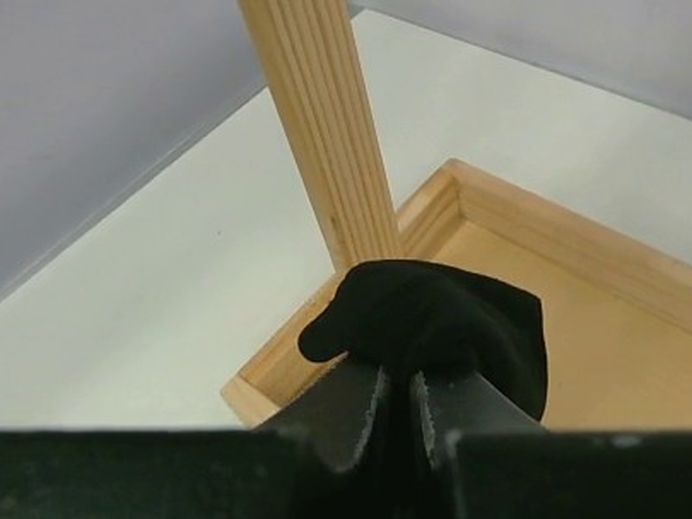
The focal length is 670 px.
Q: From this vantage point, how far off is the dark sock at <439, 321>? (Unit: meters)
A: Approx. 0.110 m.
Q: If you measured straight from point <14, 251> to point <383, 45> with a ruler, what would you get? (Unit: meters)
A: Approx. 0.411 m.
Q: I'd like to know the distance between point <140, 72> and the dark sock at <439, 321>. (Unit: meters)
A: Approx. 0.623 m.
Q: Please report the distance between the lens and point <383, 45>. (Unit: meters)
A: Approx. 0.689 m.
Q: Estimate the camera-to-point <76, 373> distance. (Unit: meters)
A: Approx. 0.520 m.
